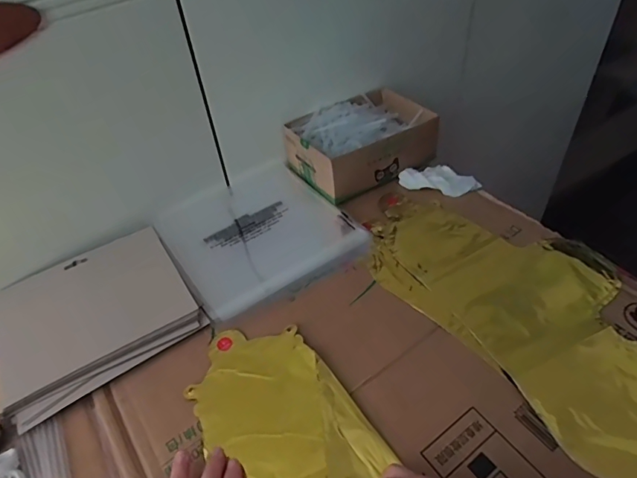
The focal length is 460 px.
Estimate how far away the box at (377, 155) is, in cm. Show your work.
Edge pixels: (294, 172), (433, 112)
Actual size ~ 21.7 cm
Size in pixels = sqrt((433 - 294)**2 + (172 - 112)**2) = 151 px
Distance = focal length * actual size / size in pixels = 460 * 21.7 / 151 = 66.1 cm
